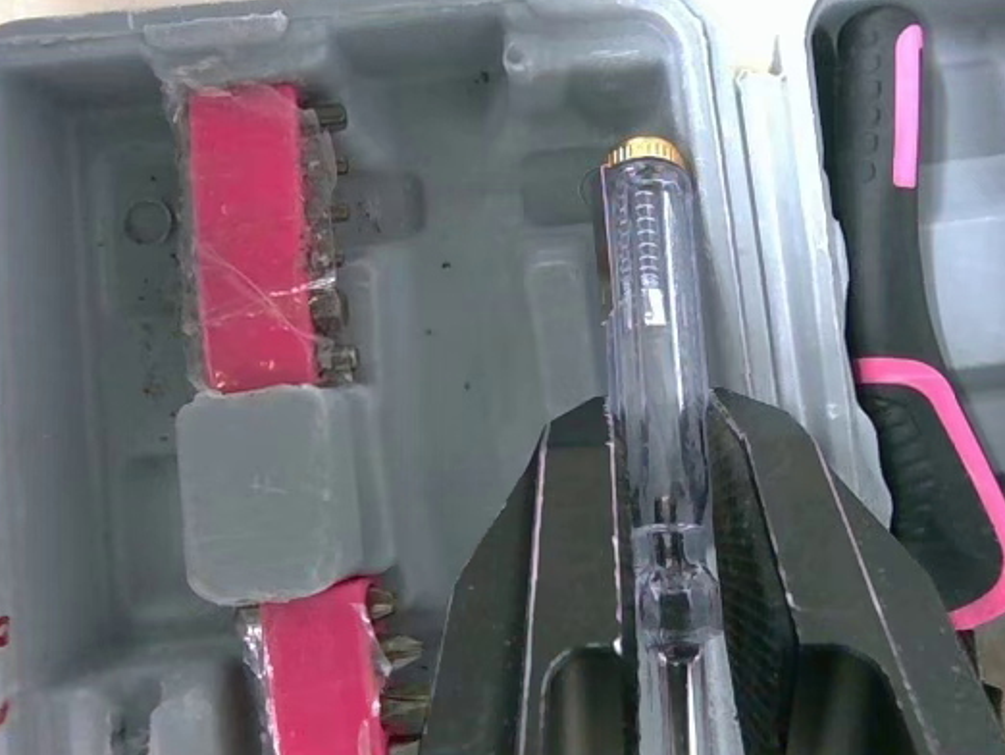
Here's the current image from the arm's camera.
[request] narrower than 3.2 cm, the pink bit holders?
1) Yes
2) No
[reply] 1
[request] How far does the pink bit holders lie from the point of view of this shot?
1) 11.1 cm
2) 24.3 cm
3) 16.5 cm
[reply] 1
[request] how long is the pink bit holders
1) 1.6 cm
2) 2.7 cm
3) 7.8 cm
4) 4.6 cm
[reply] 4
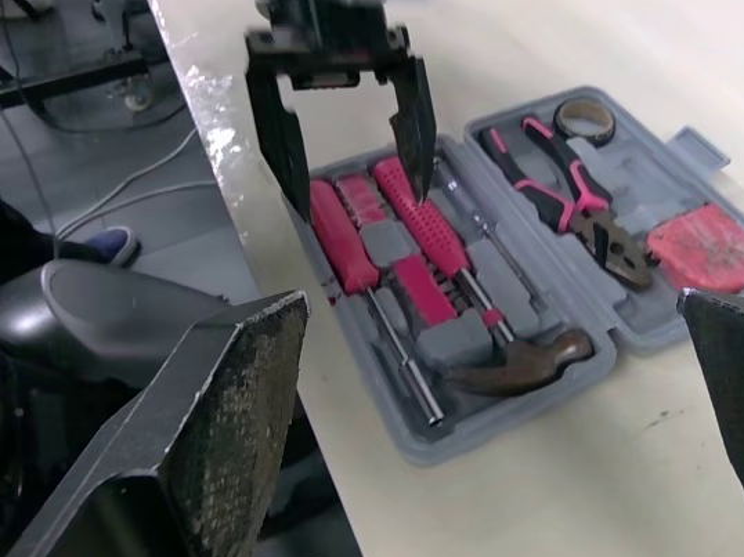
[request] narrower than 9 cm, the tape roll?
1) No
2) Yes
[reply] 2
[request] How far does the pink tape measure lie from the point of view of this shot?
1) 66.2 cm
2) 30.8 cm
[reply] 2
